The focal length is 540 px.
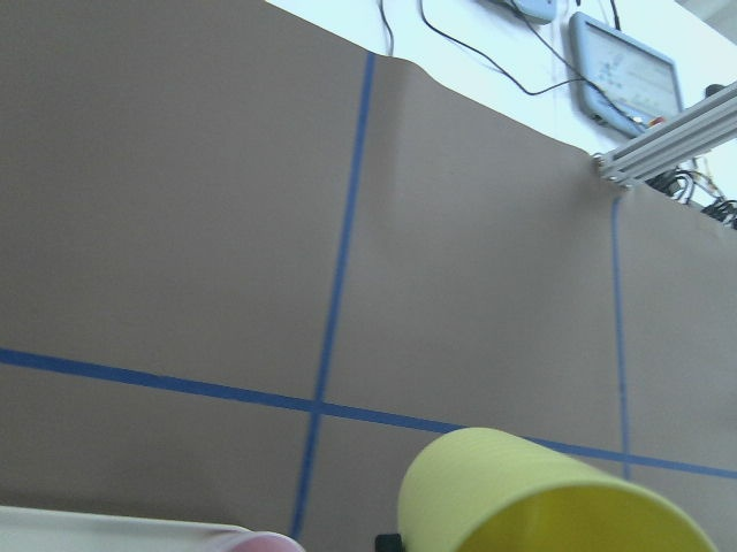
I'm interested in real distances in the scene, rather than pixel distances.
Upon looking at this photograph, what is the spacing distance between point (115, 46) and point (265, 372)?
307 millimetres

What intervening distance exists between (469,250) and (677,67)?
853 millimetres

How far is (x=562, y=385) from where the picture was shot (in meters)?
0.604

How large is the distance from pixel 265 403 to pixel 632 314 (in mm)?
509

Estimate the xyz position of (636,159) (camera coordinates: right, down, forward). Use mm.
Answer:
(349, -157, 699)

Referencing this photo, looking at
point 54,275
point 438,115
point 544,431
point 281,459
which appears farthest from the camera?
point 438,115

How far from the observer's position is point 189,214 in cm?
44.7

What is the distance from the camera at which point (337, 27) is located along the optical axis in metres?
0.734

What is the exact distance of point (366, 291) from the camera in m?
0.511

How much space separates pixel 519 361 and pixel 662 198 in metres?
0.423

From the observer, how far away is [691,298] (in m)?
0.781

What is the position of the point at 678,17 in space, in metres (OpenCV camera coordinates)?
(0.735, -0.622, 1.263)

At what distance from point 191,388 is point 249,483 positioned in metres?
0.086

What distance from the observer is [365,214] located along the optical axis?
536mm

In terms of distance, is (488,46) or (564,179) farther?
(488,46)

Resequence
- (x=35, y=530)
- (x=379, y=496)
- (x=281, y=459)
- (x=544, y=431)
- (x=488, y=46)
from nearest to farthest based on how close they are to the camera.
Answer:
(x=35, y=530)
(x=281, y=459)
(x=379, y=496)
(x=544, y=431)
(x=488, y=46)

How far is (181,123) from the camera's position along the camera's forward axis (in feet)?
1.530

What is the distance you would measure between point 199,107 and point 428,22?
0.490m

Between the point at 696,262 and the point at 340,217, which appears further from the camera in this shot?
the point at 696,262

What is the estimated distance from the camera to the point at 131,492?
0.371 m

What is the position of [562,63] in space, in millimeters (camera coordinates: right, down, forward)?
(349, -389, 965)

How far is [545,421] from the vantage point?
578mm

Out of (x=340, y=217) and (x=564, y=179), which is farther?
(x=564, y=179)
